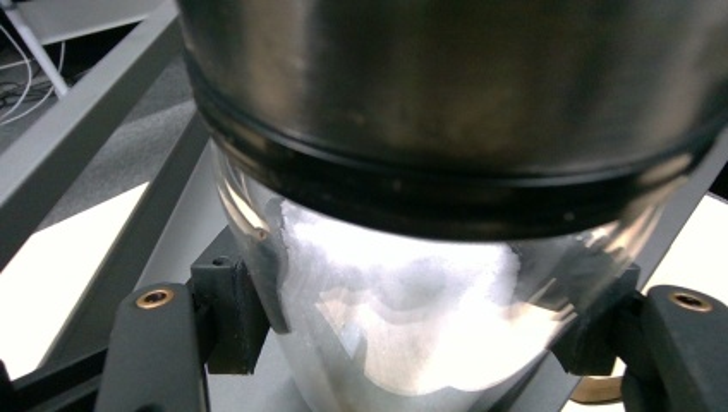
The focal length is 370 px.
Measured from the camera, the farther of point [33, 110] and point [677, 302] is point [33, 110].
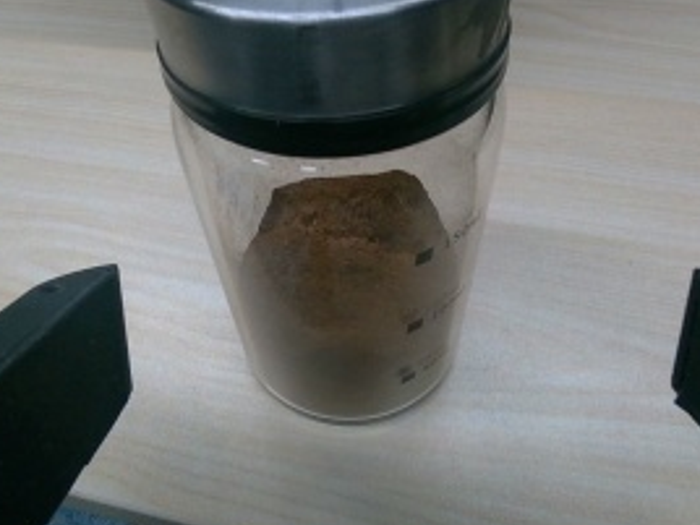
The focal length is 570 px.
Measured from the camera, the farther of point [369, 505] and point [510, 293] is point [510, 293].
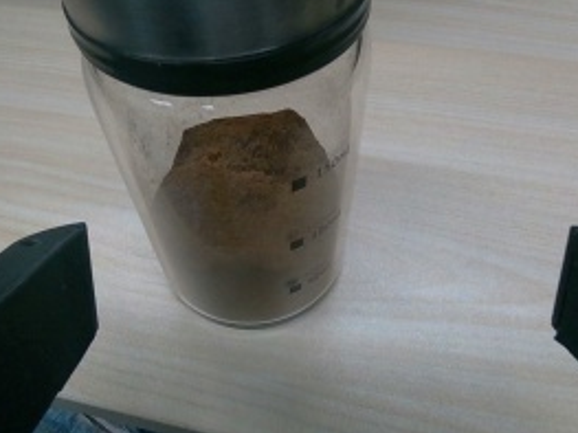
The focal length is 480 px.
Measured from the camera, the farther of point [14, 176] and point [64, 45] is point [64, 45].
